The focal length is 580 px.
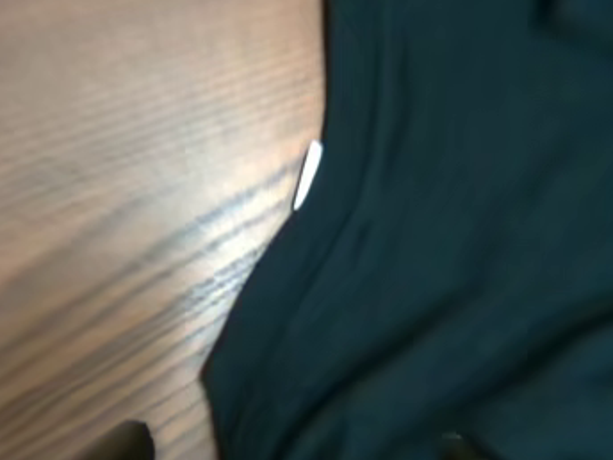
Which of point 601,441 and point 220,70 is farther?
point 601,441

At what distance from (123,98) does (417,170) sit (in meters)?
0.12

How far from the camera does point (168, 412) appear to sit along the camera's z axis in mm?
210

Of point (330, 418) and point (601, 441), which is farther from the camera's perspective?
point (601, 441)

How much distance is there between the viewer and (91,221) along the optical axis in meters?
0.21

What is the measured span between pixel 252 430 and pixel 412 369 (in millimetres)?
68

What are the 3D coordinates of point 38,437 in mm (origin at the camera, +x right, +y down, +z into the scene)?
(-94, 73, 199)

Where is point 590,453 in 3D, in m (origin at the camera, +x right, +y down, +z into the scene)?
(0.125, 0.098, 0.251)

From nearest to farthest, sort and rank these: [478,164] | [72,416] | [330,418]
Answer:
1. [72,416]
2. [330,418]
3. [478,164]

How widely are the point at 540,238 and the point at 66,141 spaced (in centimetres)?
19.9

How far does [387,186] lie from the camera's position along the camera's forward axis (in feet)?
0.79

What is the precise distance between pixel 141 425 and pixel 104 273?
0.13 m

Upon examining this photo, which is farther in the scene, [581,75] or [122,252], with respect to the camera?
[581,75]

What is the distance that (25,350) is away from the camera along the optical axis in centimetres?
20.1

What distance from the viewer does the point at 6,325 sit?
0.20 m

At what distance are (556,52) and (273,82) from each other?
134 mm

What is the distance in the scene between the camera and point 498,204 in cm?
25.1

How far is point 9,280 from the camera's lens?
202 millimetres

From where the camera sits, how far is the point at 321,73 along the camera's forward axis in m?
0.24

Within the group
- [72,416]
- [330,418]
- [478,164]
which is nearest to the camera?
[72,416]

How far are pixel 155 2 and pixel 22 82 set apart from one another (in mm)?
59

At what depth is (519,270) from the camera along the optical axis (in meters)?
0.25

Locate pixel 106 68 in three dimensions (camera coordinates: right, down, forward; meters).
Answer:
(-0.075, -0.060, 0.218)
